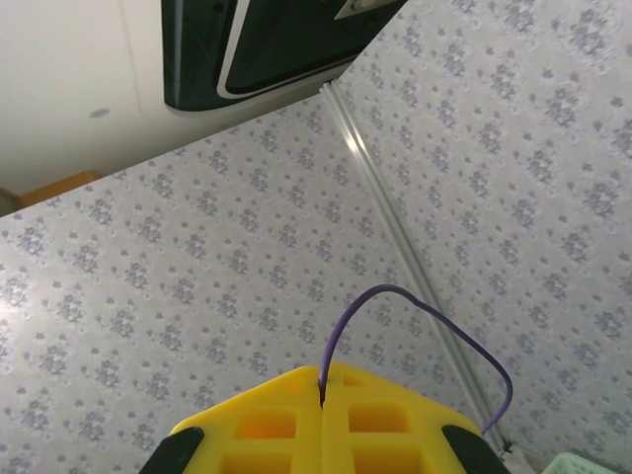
For this image, determine the depth of the surface at <123, 330>. Roughly is fine. Tell me briefly.
Around 68 centimeters.
What distance is there between the surface at <560, 179> and the surface at <471, 429>? Roughly is fine. Tell me briefly.
Looks like 57 centimeters.
Please determine how far apart the surface at <216, 170> and the surface at <571, 430> are. Roughly is fine. Tell me briefly.
Best guess: 85 centimeters.
In this image, which is closer: the surface at <571, 430> or the surface at <560, 179>? Tell me briefly.
The surface at <560, 179>.
